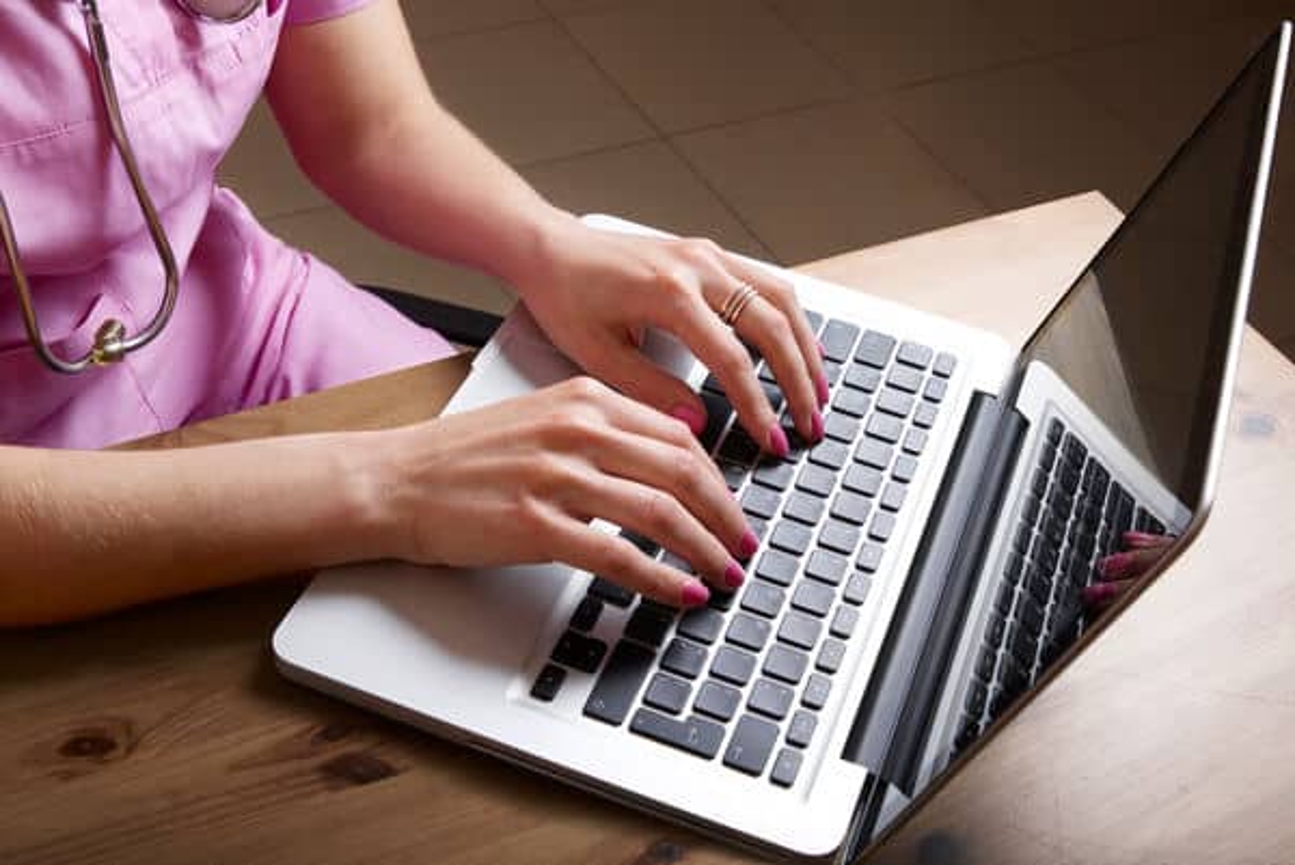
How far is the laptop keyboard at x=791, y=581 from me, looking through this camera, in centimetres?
It's 115.7 centimetres away.
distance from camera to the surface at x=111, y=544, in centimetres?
I'd say 111.0 centimetres.
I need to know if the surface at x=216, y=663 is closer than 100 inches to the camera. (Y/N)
Y
